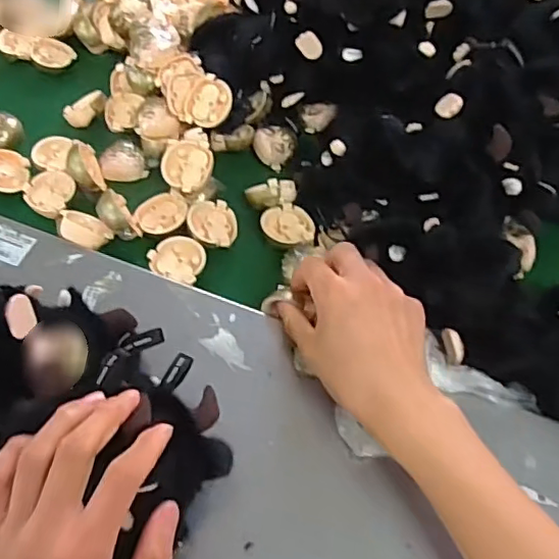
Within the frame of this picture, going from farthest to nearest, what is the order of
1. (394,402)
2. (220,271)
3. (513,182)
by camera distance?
(220,271) → (513,182) → (394,402)

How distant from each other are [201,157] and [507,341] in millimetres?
303

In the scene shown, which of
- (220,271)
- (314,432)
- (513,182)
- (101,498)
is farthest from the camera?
(220,271)

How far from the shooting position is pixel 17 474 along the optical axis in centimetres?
29.6

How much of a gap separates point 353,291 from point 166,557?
0.640 feet

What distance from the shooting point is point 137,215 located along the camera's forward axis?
0.53 m

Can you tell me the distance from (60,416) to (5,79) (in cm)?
48.2

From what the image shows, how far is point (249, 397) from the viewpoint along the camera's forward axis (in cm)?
42.5

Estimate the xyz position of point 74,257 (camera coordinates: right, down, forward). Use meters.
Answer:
(-0.178, -0.019, 0.477)

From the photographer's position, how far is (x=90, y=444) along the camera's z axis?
0.30m

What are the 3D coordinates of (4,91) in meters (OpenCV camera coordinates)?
(-0.316, -0.216, 0.613)

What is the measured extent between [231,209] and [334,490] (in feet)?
0.86

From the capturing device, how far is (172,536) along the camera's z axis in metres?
0.32

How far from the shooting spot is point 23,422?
331 millimetres

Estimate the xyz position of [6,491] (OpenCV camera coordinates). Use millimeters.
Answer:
(-146, 112, 296)

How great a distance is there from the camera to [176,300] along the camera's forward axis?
459mm

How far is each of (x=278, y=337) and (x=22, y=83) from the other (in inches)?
17.12

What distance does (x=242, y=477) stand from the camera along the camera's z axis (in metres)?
0.39

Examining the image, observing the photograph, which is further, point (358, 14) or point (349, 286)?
point (358, 14)

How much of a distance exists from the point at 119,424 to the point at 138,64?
41.1cm

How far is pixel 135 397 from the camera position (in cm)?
33.9

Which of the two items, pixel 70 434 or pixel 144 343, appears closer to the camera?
pixel 70 434

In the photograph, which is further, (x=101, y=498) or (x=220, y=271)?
(x=220, y=271)
